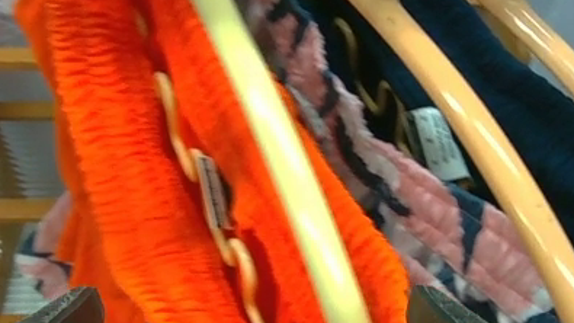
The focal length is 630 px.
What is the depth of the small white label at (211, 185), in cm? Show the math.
Actual span ≈ 3.1 cm
Edge pixels: (206, 154), (220, 228)
Span in pixels = √((220 − 206)² + (228 − 154)²) = 75 px
Depth = focal length × actual span / span in pixels = 630 × 3.1 / 75 = 26.0 cm
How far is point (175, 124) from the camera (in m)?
0.27
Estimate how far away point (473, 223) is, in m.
0.21
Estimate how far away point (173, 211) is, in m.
0.26
